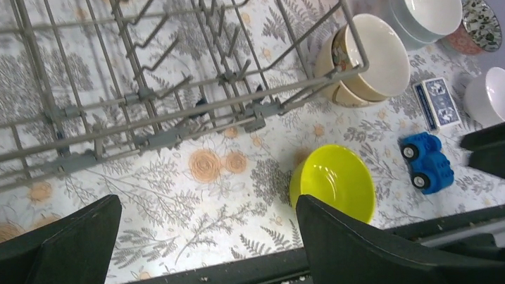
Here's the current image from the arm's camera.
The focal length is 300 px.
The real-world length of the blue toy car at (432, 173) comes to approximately 9.2 centimetres.
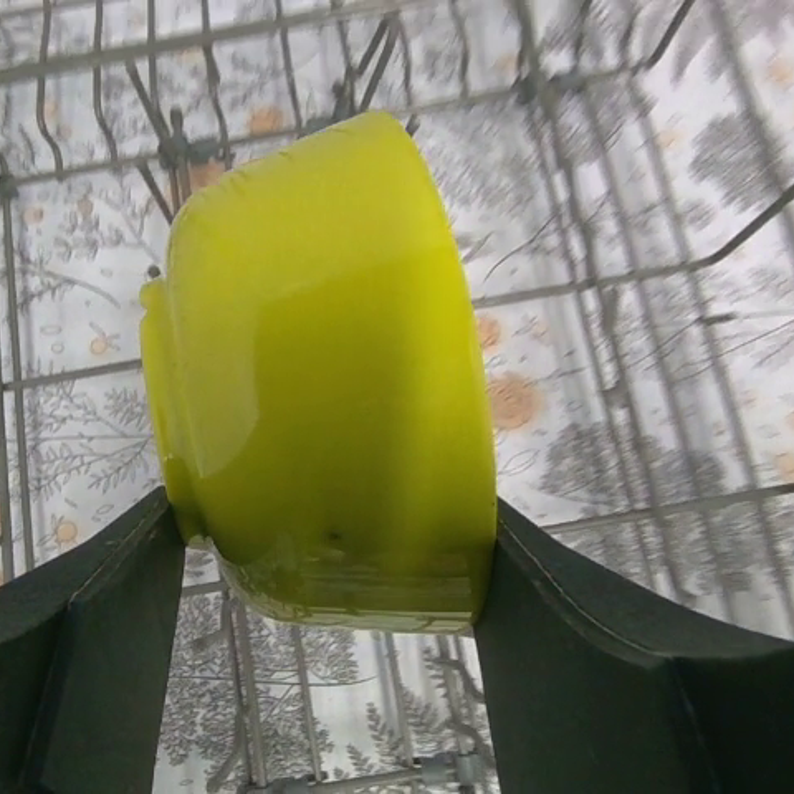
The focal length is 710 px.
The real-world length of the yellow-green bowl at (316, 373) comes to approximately 8.6 centimetres.
